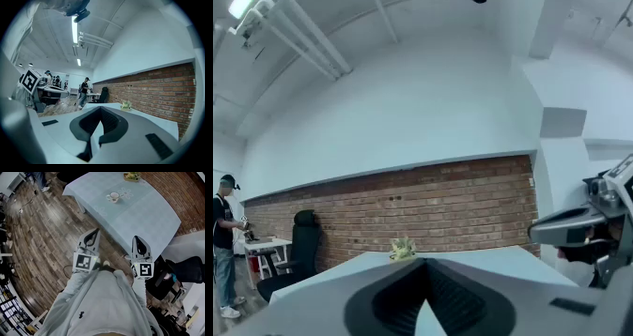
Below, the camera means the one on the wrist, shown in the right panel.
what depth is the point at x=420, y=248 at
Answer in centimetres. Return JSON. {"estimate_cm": 96.4}
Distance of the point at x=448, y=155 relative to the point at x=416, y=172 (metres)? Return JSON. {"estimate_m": 0.306}
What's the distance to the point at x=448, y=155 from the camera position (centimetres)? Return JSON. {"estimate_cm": 97.1}
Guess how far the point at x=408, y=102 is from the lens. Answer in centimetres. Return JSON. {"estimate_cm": 117.3}
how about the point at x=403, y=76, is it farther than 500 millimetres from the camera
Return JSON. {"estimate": true}
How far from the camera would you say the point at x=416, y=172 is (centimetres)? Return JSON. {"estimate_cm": 114.0}
